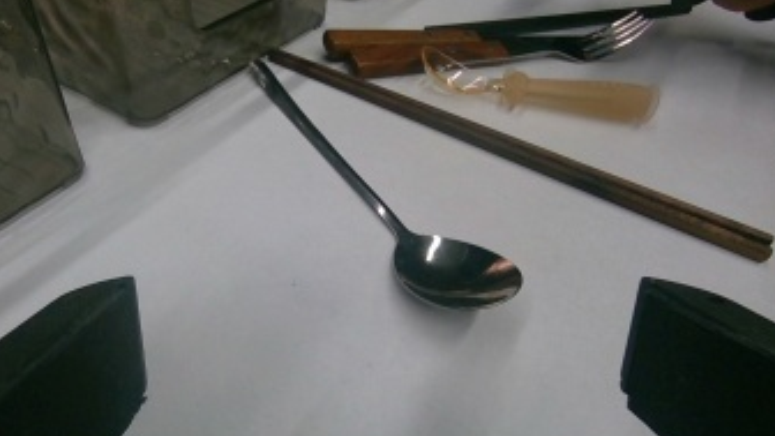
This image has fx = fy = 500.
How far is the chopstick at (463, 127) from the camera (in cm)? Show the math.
True size ~ 25.3 cm
Edges: (270, 50), (771, 251)
Apparent size = sqrt((771 - 270)**2 + (251 - 50)**2) = 540 px
Depth = focal length * true size / apparent size = 500 * 25.3 / 540 = 23.4 cm
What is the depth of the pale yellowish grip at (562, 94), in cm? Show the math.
True size ~ 8.1 cm
Edges: (500, 87), (654, 106)
Apparent size = sqrt((654 - 500)**2 + (106 - 87)**2) = 155 px
Depth = focal length * true size / apparent size = 500 * 8.1 / 155 = 26.1 cm
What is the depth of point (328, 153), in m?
0.225
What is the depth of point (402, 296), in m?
0.181
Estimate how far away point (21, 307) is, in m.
0.160
